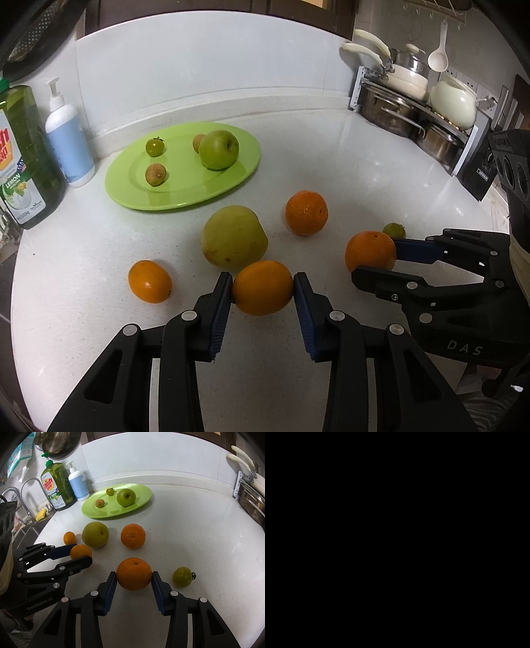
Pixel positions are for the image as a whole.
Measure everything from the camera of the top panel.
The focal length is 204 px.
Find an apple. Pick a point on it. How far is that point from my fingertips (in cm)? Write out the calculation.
Where the fingertips would meet: at (262, 278), depth ~ 13.1 cm
Apple: at (219, 149), depth ~ 21.8 cm
Ahead = object depth - fingertip depth = 21.8 - 13.1 = 8.7 cm
Right of the fingertips ~ -4.9 cm
Down from the fingertips ~ -12.1 cm
Straight-line distance = sqrt(ahead**2 + right**2 + down**2) = sqrt(8.7**2 + (-4.9)**2 + (-12.1)**2) = 15.7 cm
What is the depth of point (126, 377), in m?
0.041
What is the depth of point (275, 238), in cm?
19.1
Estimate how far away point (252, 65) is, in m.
0.340
